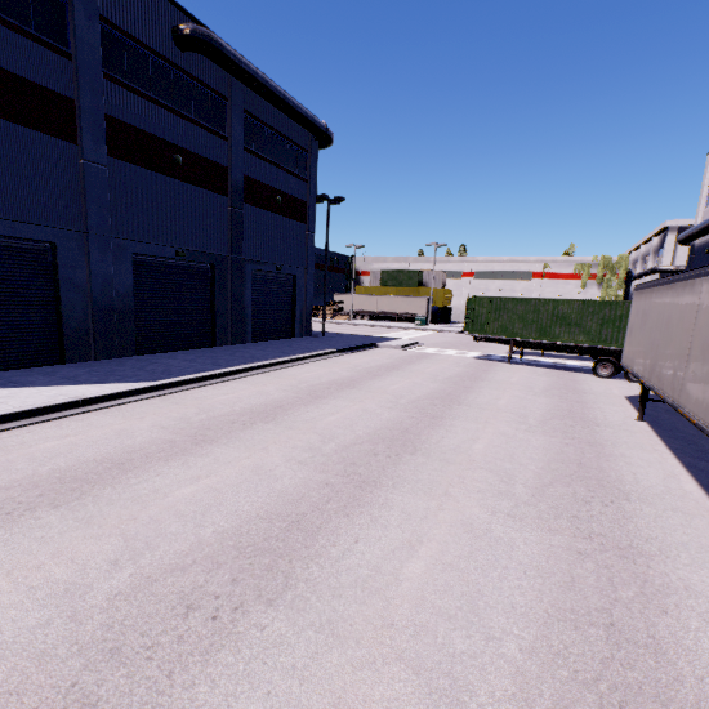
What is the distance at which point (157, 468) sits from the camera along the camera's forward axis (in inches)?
279

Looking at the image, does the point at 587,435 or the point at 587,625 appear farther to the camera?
the point at 587,435

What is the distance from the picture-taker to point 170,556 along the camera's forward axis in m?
4.71

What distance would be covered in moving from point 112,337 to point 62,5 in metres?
11.4

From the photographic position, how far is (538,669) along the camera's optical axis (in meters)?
3.56

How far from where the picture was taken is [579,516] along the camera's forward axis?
642 centimetres

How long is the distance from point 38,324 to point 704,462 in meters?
20.0

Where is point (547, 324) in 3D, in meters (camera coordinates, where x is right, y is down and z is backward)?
(9.80, -1.48, -21.81)

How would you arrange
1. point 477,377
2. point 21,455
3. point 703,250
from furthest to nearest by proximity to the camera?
1. point 703,250
2. point 477,377
3. point 21,455

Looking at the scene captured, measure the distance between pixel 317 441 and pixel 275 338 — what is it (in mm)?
19665

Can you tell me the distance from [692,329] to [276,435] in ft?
28.6

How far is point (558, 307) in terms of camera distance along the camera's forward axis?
21440 millimetres

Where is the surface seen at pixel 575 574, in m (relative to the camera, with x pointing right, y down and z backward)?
(2.64, 2.65, -4.96)

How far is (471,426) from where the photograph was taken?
10926 millimetres

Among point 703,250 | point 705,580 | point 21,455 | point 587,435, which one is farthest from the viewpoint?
point 703,250

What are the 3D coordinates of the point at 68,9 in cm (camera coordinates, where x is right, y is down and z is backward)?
(-988, -1184, -1443)

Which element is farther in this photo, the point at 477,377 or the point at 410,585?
the point at 477,377

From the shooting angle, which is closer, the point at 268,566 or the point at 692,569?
the point at 268,566

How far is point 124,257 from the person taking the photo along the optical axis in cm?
1694

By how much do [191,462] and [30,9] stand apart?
639 inches

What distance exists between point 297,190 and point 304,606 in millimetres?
27716

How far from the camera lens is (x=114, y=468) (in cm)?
697

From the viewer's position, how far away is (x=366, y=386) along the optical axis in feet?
50.2
